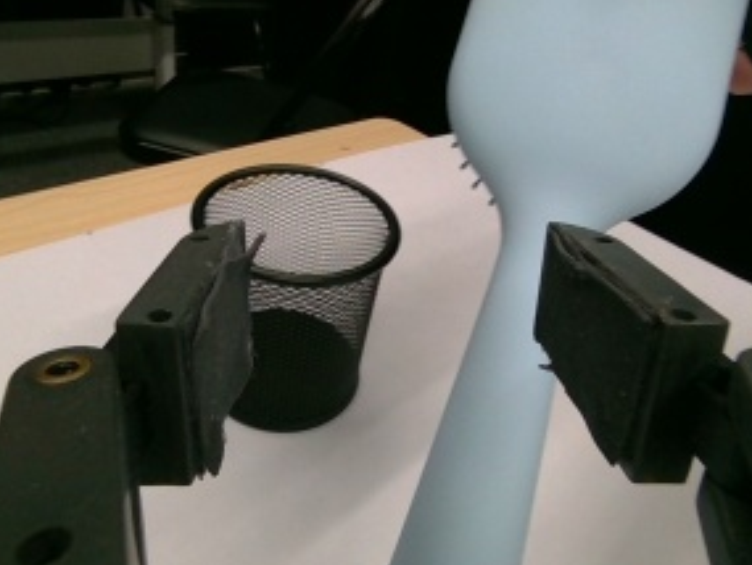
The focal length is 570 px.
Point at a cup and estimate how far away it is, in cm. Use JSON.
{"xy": [323, 223], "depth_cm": 29.3}
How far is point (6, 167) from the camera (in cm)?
156.7
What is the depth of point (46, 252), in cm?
35.3
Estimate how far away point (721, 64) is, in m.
0.145
